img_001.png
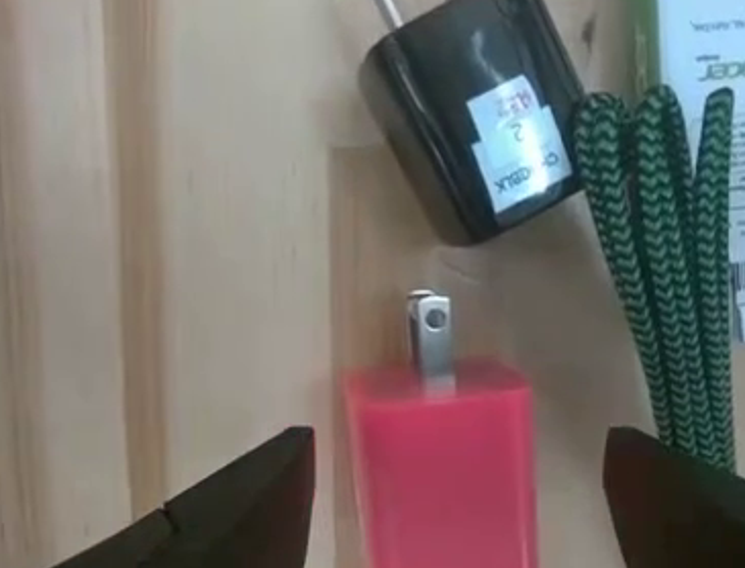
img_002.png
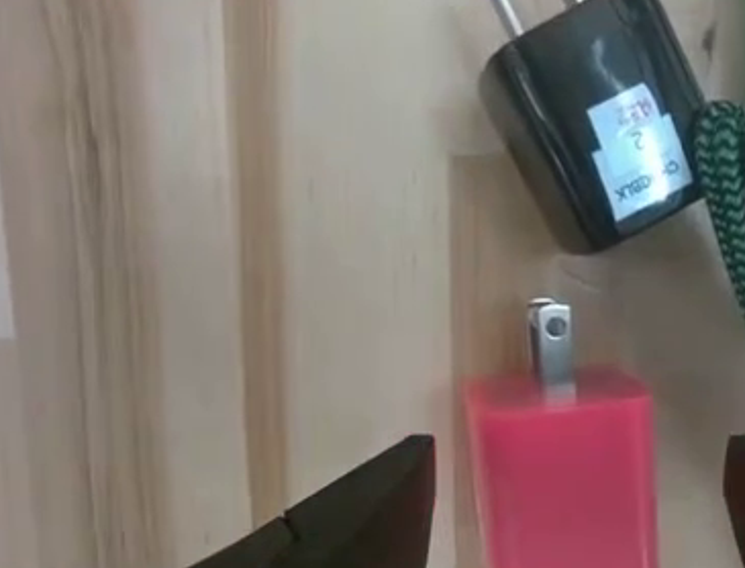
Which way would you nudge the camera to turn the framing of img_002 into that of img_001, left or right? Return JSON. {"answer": "right"}
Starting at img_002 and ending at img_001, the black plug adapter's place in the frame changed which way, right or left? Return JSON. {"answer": "left"}
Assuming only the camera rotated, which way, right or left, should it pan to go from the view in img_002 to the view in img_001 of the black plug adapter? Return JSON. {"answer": "right"}
